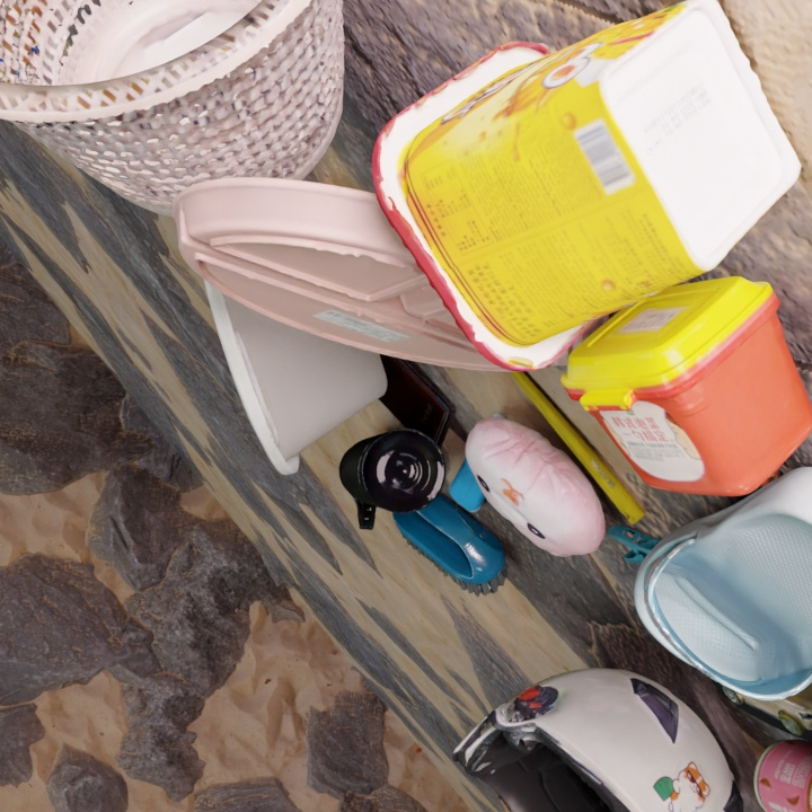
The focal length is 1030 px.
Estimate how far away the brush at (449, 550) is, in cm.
98.1
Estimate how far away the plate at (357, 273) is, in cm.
54.4
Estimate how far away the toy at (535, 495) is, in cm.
74.8
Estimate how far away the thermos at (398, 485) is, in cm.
93.7
